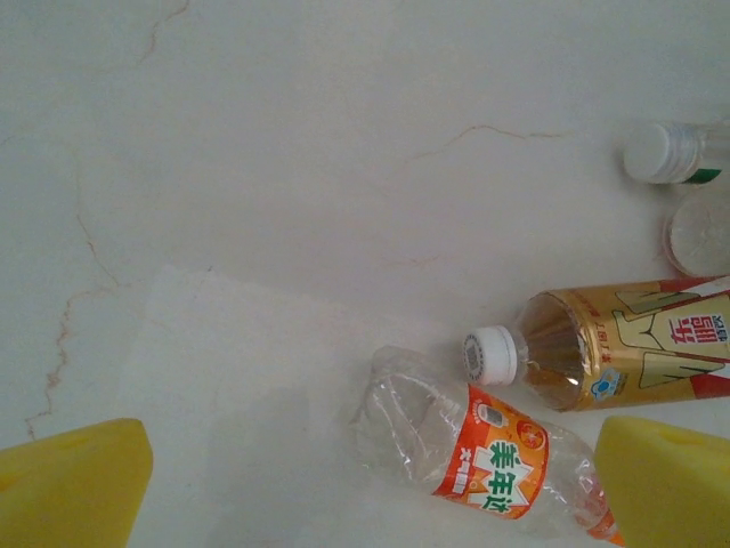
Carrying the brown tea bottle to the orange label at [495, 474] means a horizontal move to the left in the frame.
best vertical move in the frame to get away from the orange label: up
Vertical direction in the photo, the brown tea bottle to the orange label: down.
